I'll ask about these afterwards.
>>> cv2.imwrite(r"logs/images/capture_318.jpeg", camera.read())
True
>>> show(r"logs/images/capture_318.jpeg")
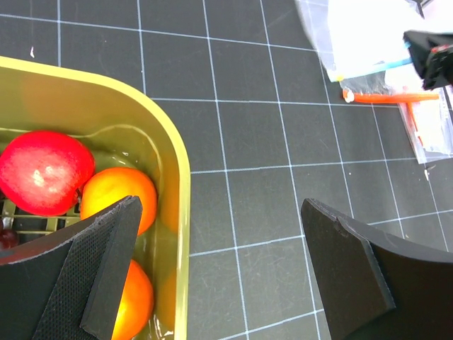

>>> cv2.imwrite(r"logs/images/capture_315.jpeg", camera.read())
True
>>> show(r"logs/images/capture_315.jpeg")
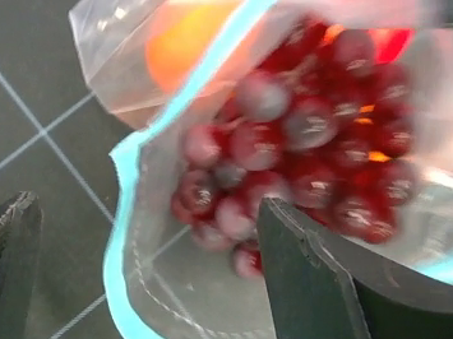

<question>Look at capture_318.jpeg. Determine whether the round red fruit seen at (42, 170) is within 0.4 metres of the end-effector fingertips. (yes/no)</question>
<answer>Yes.</answer>
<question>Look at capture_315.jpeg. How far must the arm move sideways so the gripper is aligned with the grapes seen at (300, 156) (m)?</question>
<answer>0.063 metres to the right.</answer>
